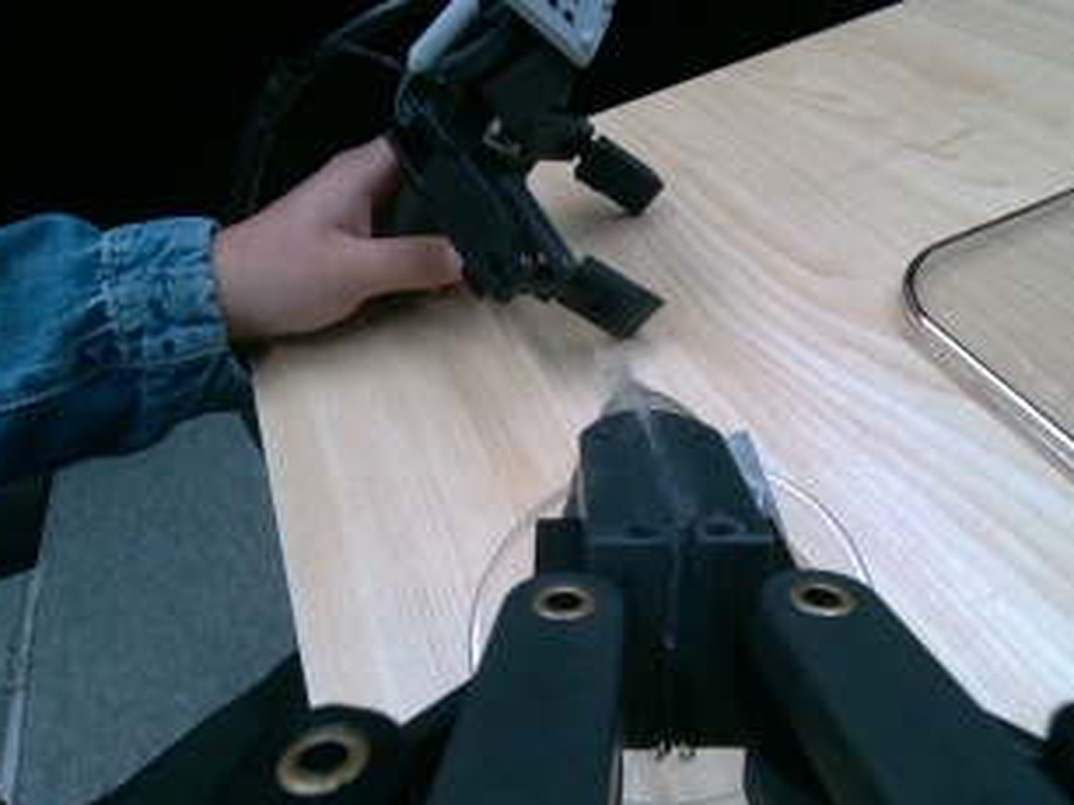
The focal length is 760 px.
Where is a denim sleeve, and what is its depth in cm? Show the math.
Location: (36, 348)
Edge pixels: (23, 223), (46, 470)
Size in the image = sqrt((46 - 23)^2 + (470 - 223)^2) = 248 px
Actual size ≈ 10.4 cm
Depth = focal length * actual size / size in the image = 760 * 10.4 / 248 = 31.9 cm
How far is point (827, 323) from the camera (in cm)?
30.9
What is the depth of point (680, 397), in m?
0.296
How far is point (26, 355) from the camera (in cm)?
30.3
